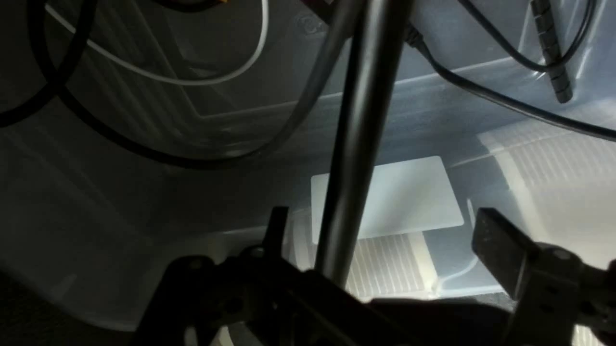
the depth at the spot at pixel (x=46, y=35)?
About 205 mm.
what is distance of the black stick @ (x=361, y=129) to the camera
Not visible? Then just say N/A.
About 129 mm.
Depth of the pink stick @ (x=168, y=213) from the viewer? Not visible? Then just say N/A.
N/A
